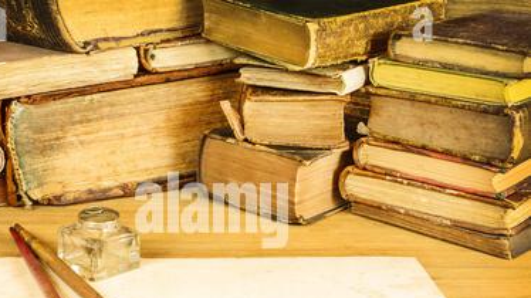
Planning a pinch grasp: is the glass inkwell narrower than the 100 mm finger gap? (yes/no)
Yes
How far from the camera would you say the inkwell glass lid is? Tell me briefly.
Estimated at 1113 mm.
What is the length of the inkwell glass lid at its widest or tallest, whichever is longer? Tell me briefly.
It measures roughly 27 mm.
